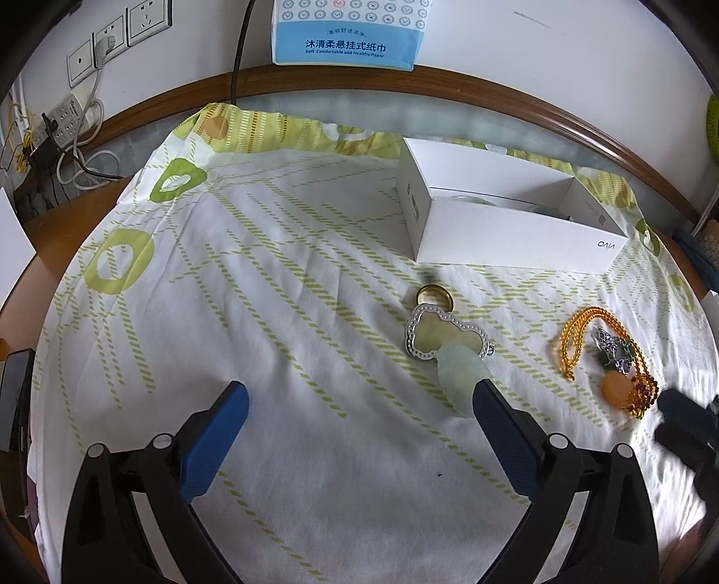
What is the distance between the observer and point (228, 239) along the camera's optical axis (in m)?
0.17

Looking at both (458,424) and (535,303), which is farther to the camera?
(535,303)

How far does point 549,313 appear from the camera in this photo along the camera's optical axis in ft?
0.48

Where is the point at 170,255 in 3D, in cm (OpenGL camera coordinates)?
(-13.2, 3.4, -15.7)

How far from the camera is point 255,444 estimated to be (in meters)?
0.10

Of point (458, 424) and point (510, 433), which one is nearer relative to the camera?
point (510, 433)

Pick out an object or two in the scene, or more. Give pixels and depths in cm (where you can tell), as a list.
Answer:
- pale jade pendant (456,375): 11.4 cm
- orange bead necklace (579,337)
- round wooden table (561,117): 23.7 cm
- green-patterned white cloth (269,269): 15.4 cm
- open white box (508,224): 13.9 cm
- orange stone (618,391)

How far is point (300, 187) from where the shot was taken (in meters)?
0.21

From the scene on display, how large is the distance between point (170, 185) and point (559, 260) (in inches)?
13.24

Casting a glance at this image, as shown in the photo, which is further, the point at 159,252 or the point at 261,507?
the point at 159,252

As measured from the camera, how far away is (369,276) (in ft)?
0.51

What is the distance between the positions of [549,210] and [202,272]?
296mm

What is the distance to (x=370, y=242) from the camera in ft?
0.57

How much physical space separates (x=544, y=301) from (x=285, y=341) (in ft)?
0.52

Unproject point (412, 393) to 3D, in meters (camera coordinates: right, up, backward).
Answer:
(0.023, -0.040, -0.117)

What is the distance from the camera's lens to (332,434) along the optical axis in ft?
0.34

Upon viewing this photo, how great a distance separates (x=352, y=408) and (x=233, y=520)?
73 mm

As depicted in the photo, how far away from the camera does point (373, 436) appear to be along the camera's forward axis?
0.10 metres
